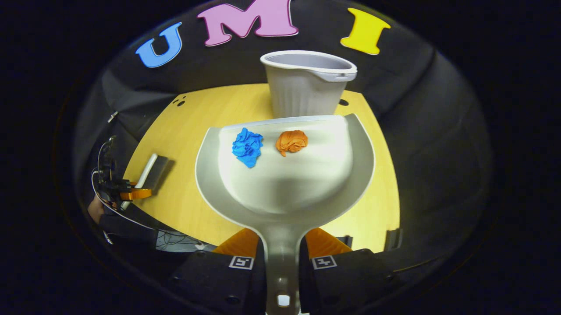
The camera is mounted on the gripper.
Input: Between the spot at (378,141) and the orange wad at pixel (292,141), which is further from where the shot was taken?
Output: The spot at (378,141)
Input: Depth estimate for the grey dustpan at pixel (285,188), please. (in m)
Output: 0.149 meters
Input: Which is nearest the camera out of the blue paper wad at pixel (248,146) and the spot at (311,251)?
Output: The spot at (311,251)
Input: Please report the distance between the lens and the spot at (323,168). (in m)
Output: 0.149 meters
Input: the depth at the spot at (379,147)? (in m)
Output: 0.230 meters
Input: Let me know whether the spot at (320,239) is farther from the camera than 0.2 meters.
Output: No
